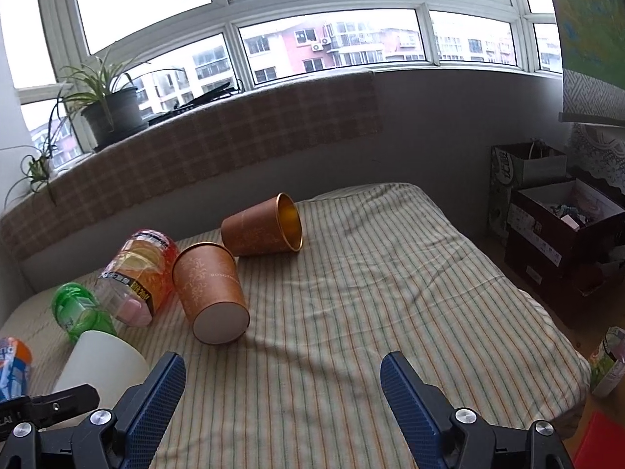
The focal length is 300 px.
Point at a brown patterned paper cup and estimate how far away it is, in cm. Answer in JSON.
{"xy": [206, 279], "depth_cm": 25.7}
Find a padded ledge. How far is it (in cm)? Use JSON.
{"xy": [233, 133], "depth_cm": 49.0}
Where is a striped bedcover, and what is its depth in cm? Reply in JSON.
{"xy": [282, 436], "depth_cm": 18.5}
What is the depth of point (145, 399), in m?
0.08
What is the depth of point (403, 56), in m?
1.04
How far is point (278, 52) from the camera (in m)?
1.02
